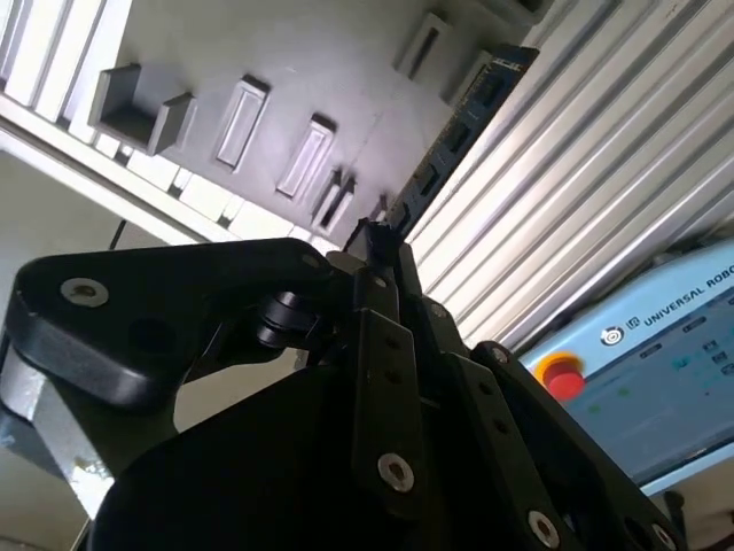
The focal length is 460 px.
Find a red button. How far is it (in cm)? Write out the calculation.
Location: (564, 383)
Edge pixels: (554, 362), (572, 398)
Size in the image = √((572 - 554)² + (398 - 362)²) = 40 px
Physical size ≈ 3.1 cm
Distance = focal length × physical size / size in the image = 460 × 3.1 / 40 = 35.6 cm
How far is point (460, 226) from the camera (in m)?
0.34
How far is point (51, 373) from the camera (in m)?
0.07
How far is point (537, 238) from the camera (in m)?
0.34
